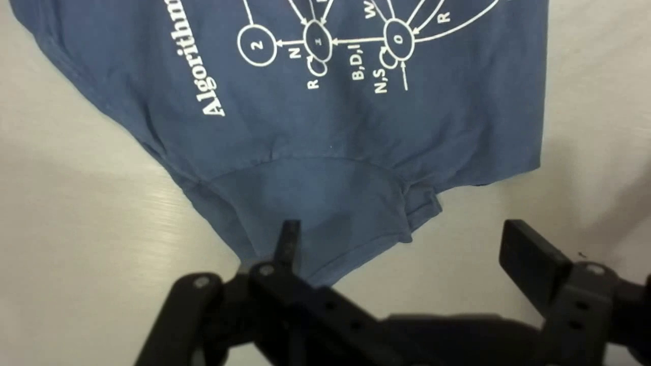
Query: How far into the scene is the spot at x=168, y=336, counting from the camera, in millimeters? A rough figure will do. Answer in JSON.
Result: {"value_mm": 87}
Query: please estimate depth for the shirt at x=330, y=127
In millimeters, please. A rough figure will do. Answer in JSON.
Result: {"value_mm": 282}
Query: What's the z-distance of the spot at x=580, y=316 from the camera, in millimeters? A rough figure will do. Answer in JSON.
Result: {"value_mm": 87}
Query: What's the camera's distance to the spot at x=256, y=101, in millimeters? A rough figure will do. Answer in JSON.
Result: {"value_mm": 274}
